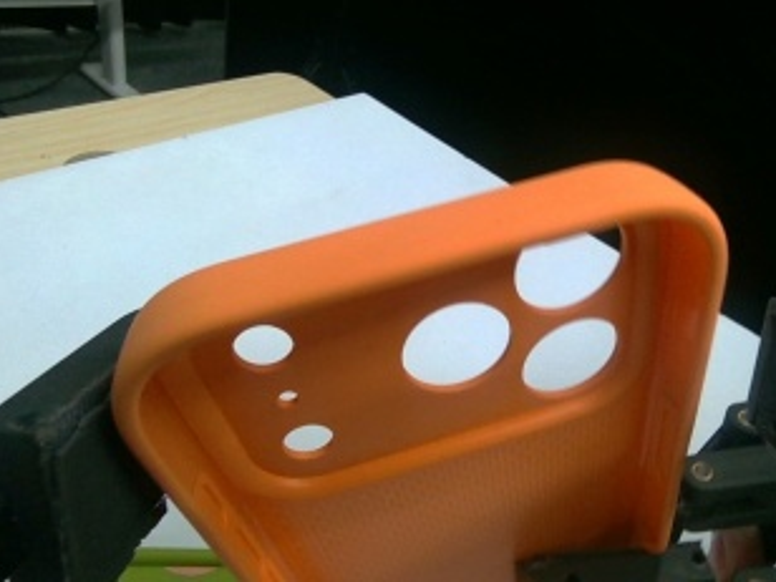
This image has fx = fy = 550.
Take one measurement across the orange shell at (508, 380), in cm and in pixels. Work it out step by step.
Actual size ≈ 7.2 cm
Opposite edges: (140, 456), (712, 339)
Size in the image = √((712 - 140)² + (456 - 339)²) = 584 px
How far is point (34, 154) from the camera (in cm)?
36.2
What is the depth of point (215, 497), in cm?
7.5
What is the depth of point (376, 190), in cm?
40.8
